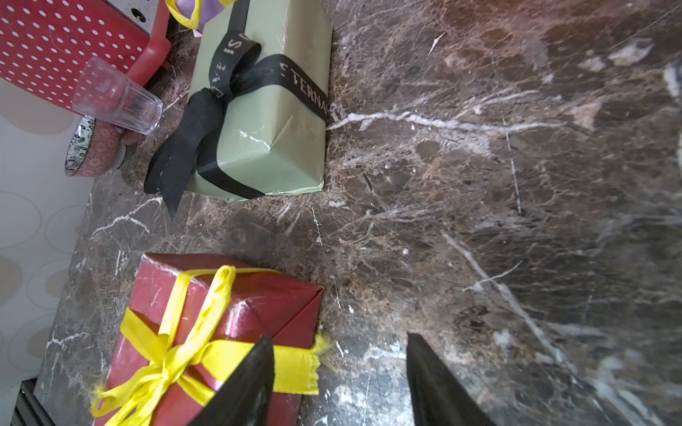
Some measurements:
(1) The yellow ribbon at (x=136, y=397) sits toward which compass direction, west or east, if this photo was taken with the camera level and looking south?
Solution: east
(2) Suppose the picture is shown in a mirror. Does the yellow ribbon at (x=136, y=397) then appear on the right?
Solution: yes
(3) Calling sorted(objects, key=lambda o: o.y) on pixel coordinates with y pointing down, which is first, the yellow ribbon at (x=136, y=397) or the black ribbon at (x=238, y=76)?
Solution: the black ribbon
